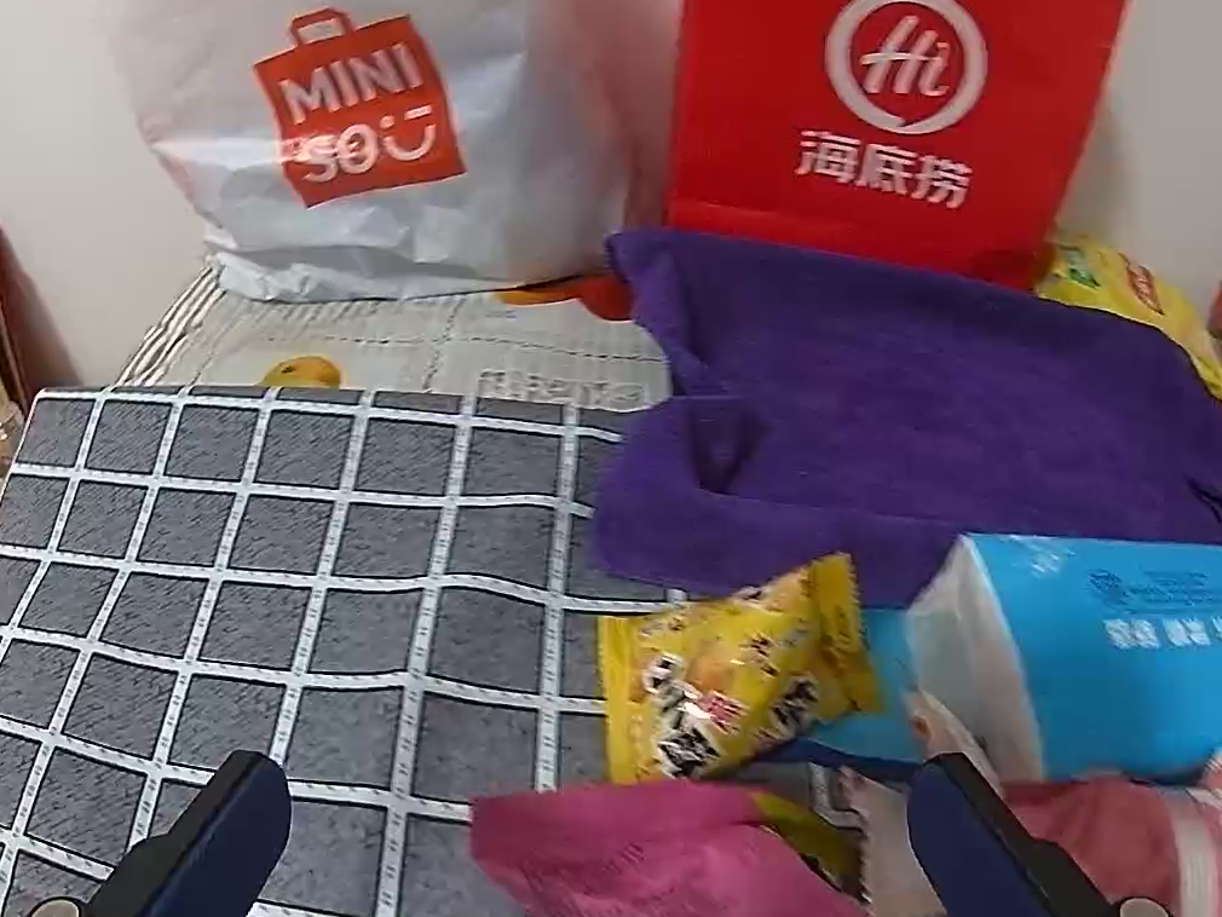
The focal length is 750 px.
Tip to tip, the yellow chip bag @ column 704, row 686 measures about 7.9 cm.
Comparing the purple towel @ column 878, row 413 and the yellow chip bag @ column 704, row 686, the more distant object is the purple towel.
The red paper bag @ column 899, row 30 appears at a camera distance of 28.0 cm.
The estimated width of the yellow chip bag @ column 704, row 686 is 4.6 cm.
